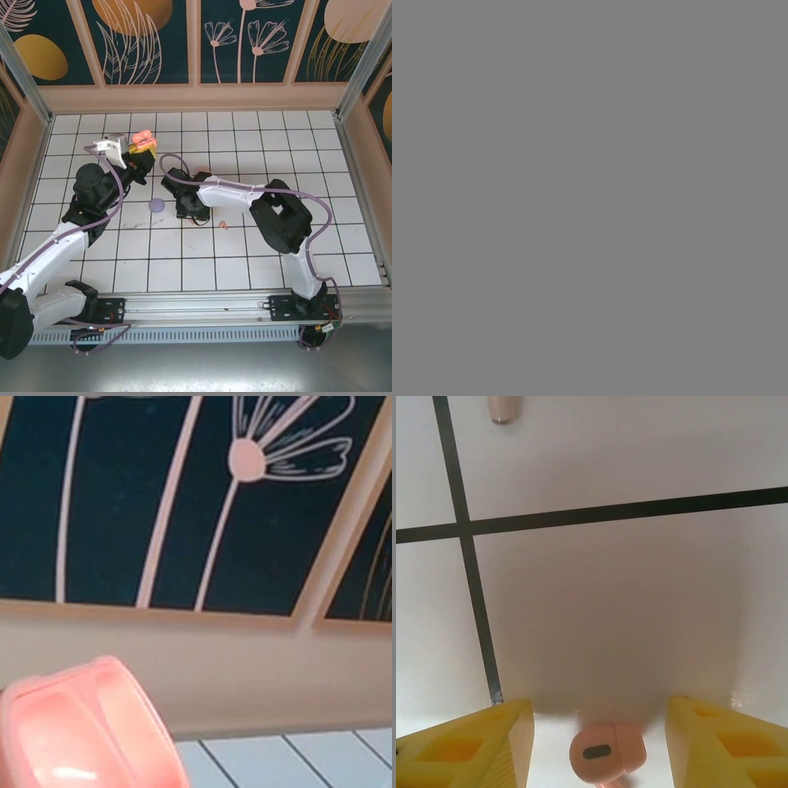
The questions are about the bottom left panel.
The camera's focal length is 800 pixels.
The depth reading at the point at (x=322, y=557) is 28 inches.
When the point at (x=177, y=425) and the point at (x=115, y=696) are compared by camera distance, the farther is the point at (x=177, y=425).
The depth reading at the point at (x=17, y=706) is 3 inches.
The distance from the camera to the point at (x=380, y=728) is 33 inches.
